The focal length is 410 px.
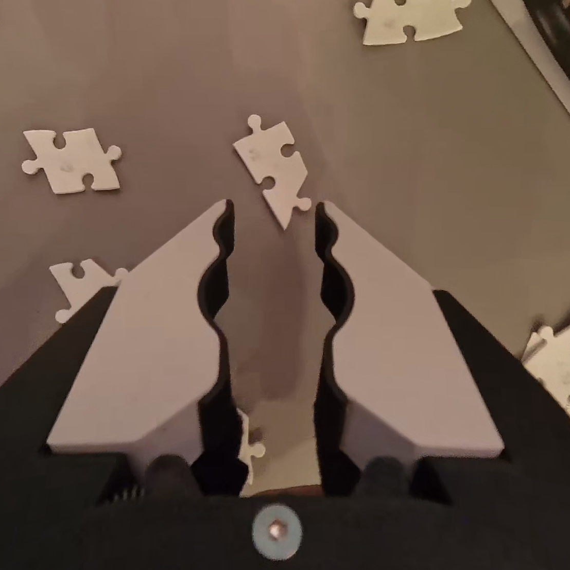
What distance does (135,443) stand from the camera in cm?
6.5

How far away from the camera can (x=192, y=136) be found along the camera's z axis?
167mm

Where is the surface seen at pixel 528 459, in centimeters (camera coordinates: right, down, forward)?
(3.6, 2.5, 6.5)

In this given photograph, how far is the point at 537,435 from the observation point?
0.225ft

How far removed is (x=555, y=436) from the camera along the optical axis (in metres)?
0.068

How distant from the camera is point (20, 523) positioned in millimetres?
56

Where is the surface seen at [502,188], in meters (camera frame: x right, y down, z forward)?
(0.091, -0.042, 0.173)

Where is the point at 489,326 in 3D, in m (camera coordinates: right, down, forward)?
(0.086, 0.016, 0.180)

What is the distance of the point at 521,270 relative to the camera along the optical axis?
0.178 metres

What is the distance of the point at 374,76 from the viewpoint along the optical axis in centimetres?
16.6

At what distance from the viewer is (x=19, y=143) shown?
0.164 metres

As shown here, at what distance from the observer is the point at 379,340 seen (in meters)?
0.083
